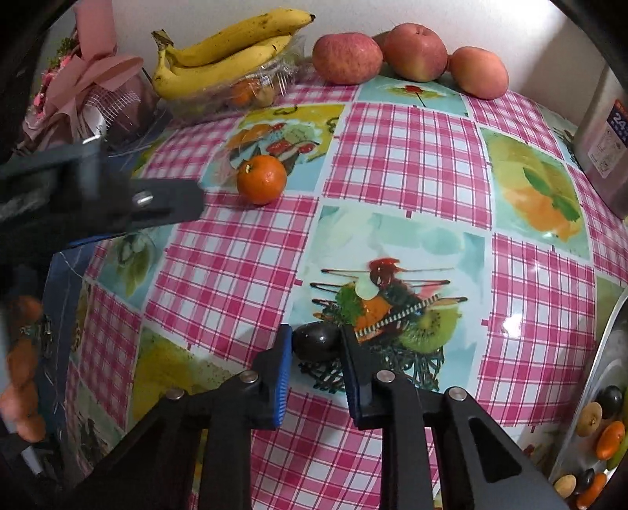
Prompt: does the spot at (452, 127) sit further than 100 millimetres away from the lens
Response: Yes

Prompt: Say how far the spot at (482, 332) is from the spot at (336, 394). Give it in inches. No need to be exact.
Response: Just about 4 inches.

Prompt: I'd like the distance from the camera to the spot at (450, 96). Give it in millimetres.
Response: Looks like 178 millimetres.

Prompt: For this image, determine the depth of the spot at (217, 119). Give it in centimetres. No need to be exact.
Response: 24 centimetres.

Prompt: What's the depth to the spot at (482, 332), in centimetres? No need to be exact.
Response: It's about 11 centimetres away.

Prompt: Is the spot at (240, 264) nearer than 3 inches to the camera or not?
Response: No

